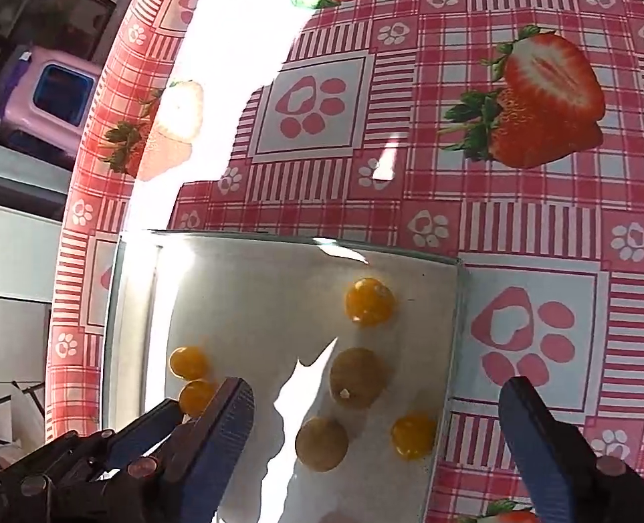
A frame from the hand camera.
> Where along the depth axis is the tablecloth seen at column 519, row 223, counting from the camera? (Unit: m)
0.170 m
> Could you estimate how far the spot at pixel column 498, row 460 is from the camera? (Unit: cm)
15.7 cm
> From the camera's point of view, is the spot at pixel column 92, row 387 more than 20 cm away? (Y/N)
Y
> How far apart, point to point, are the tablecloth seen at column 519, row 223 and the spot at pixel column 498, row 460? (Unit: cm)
10.9 cm
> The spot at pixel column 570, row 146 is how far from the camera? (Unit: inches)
6.4 in
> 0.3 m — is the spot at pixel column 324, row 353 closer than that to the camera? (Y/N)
Y
